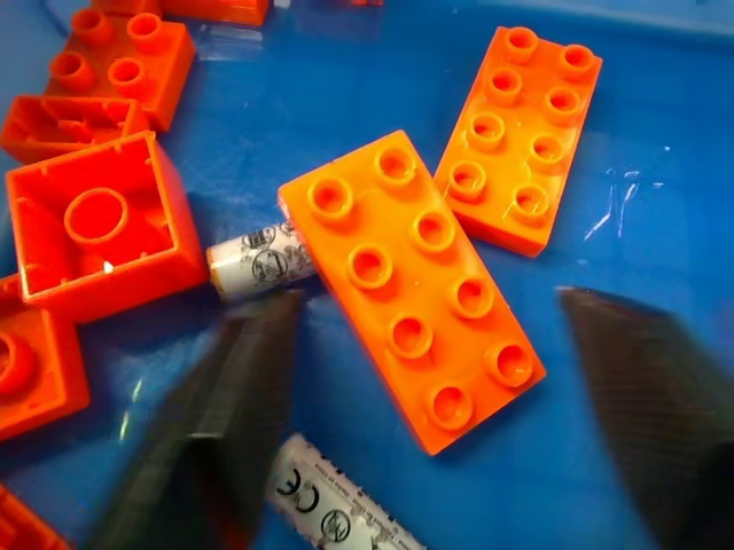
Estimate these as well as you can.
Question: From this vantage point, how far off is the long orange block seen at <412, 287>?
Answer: ~9.6 centimeters

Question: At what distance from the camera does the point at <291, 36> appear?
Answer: ~13.9 centimeters

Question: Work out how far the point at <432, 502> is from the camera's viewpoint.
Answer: ~9.8 centimeters

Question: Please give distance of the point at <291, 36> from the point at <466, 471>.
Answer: ~13.2 centimeters

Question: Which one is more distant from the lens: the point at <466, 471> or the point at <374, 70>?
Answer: The point at <374, 70>

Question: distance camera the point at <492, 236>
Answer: ~11.4 centimeters

